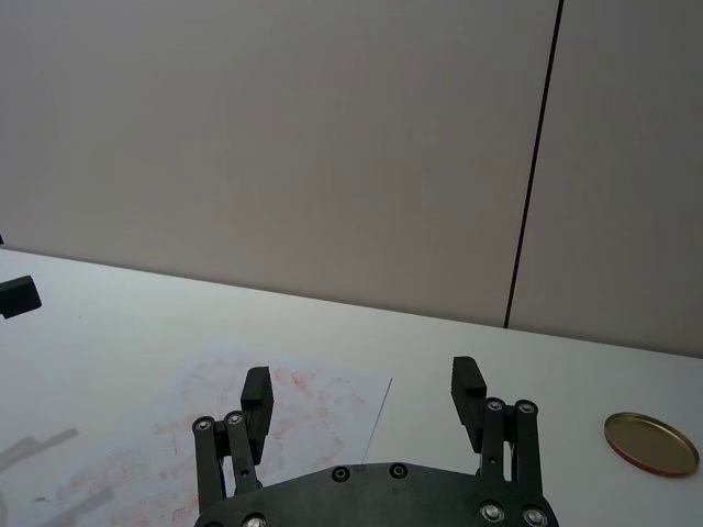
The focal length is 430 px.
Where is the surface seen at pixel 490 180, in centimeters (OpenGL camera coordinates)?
(15.3, 9.0, -46.7)

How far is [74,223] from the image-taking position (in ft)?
2.166

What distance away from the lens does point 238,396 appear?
0.408 m

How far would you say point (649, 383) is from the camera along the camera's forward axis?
0.433 m

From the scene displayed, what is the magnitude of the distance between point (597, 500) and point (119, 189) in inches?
25.71

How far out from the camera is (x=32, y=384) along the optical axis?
0.415 metres

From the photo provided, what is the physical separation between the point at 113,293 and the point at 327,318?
0.303m

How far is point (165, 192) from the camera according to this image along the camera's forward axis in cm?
59.2

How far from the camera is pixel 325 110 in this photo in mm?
487

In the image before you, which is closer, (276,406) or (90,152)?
(276,406)

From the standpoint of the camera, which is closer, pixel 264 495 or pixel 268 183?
pixel 264 495

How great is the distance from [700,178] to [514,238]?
0.578ft

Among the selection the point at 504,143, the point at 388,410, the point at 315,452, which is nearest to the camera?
the point at 315,452

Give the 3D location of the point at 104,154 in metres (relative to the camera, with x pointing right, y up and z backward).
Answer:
(-0.338, 0.152, -0.595)

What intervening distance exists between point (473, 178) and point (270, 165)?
0.242m

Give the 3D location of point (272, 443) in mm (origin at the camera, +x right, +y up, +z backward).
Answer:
(-63, -149, -359)

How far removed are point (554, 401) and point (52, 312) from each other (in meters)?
0.590

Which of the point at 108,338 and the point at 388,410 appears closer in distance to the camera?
the point at 388,410

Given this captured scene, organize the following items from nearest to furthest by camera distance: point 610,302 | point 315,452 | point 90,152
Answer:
point 315,452
point 610,302
point 90,152

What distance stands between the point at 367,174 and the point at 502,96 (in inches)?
6.44

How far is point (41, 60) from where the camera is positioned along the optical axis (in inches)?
22.18

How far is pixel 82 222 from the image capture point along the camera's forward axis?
2.149 feet

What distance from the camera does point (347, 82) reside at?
46.8 centimetres
